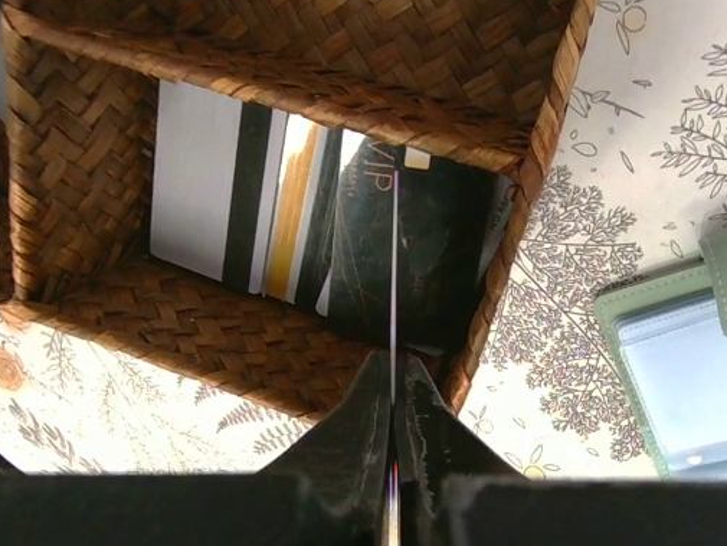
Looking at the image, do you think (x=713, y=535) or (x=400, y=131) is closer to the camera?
(x=713, y=535)

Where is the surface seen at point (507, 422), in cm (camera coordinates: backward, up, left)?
(-26.4, -6.5, -6.2)

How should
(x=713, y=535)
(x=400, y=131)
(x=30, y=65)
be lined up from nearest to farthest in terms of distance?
(x=713, y=535) → (x=400, y=131) → (x=30, y=65)

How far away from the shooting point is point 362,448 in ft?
0.281

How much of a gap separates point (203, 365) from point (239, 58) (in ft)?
0.339

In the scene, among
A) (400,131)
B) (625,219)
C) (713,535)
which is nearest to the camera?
(713,535)

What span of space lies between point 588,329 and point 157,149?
0.599ft

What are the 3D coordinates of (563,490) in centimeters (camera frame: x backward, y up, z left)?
(-3.2, -1.1, -1.1)

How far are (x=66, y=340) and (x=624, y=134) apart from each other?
28.1cm

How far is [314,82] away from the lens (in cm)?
19.8

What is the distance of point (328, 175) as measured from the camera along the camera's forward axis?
0.230m

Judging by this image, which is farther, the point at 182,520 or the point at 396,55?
the point at 396,55

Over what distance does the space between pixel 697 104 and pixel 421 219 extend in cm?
9.9

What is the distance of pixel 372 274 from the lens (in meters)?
0.233

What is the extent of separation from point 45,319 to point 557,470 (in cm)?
21.1

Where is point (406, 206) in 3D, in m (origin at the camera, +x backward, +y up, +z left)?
(-0.221, 0.023, -0.016)

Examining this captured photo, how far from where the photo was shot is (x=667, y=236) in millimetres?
217

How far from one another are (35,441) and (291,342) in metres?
0.221

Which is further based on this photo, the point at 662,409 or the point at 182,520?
the point at 662,409

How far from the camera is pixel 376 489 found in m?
0.070

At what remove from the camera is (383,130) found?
166mm

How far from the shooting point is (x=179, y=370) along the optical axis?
207 mm

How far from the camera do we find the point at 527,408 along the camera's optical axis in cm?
25.8
